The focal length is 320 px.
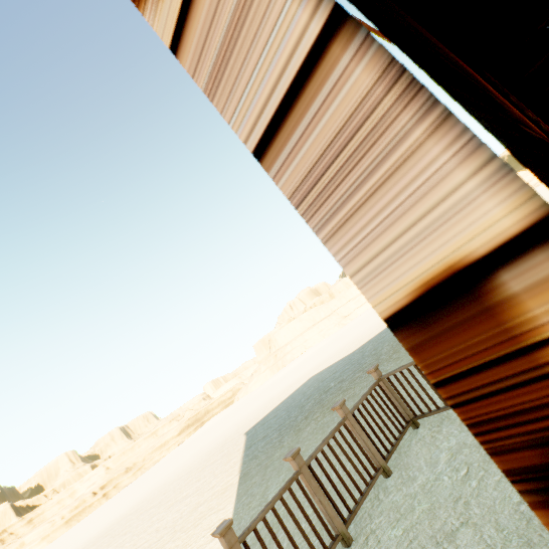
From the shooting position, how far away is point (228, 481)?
9.78 metres

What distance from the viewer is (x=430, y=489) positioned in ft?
10.8

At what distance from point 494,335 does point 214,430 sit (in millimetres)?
48303

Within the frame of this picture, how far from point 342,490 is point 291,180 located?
17.2 ft

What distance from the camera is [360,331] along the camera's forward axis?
32716 mm

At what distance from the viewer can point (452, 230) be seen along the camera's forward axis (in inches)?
12.6

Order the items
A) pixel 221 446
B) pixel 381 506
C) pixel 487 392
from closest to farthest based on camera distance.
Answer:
pixel 487 392 → pixel 381 506 → pixel 221 446

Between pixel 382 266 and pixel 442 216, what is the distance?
0.28 feet

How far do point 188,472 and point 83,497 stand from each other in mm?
77701

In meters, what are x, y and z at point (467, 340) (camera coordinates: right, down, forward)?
(0.20, 0.07, 0.34)

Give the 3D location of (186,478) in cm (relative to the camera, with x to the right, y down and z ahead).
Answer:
(-465, 1074, 1711)

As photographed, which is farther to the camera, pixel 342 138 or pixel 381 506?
pixel 381 506

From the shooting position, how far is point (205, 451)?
77.6 feet

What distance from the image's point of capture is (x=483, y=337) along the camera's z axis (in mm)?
328

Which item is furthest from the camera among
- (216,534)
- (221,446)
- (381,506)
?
(221,446)

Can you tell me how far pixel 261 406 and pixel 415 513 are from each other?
26188 millimetres

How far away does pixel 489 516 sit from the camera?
2.54 meters

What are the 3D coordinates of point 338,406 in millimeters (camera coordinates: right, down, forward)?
(830, 1716, 4201)

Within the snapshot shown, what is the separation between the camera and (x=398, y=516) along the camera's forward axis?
128 inches

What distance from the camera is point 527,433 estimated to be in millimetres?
325

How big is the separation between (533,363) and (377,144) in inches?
10.4

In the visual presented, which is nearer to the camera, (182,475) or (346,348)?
(182,475)

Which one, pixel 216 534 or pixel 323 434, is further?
pixel 323 434
